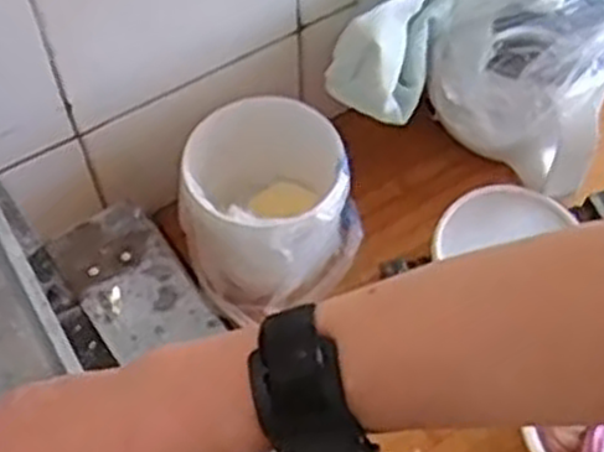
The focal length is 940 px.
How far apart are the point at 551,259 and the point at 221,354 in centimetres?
13.5

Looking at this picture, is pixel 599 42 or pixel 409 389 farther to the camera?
pixel 599 42

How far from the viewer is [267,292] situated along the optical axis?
770mm

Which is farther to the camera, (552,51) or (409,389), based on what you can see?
(552,51)

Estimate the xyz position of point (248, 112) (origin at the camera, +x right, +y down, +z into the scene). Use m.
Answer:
(-0.043, -0.093, 0.776)

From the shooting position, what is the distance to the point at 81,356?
49.2 centimetres

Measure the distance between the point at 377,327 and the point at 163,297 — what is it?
0.176m

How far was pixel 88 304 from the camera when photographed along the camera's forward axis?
1.668 feet

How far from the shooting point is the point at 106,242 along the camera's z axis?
1.741 ft

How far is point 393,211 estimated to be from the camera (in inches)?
33.71

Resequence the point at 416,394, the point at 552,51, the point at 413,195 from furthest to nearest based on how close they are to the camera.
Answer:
the point at 413,195, the point at 552,51, the point at 416,394

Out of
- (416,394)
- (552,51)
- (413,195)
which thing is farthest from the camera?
(413,195)

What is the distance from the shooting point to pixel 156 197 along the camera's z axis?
0.894 meters

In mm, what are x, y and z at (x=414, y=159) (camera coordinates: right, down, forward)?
(103, -61, 855)

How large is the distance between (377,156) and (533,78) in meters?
0.184

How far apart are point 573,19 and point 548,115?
9.3 centimetres

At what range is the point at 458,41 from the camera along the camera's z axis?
762 mm

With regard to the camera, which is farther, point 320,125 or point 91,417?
point 320,125

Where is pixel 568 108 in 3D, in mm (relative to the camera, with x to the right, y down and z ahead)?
(209, -92, 731)

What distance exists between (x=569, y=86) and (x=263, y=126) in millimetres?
251

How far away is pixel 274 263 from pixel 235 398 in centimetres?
35.1

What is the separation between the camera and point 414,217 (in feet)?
2.738

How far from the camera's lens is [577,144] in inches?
29.51
